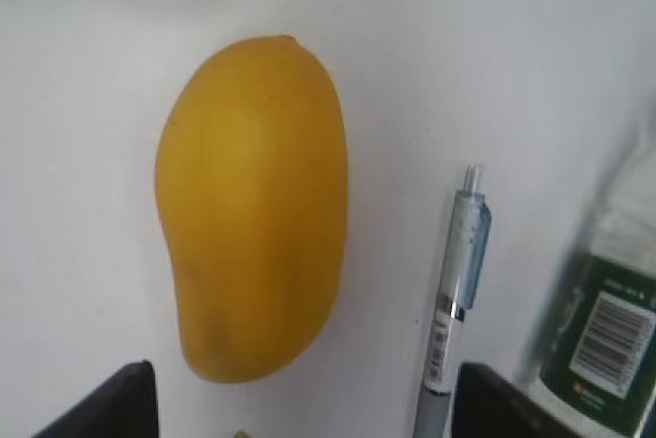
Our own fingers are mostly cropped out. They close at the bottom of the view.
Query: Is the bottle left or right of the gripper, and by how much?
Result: right 0.103 m
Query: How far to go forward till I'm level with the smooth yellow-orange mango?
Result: approximately 0.062 m
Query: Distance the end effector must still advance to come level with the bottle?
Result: approximately 0.074 m
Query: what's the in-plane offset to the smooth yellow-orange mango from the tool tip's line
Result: left 0.015 m and up 0.041 m
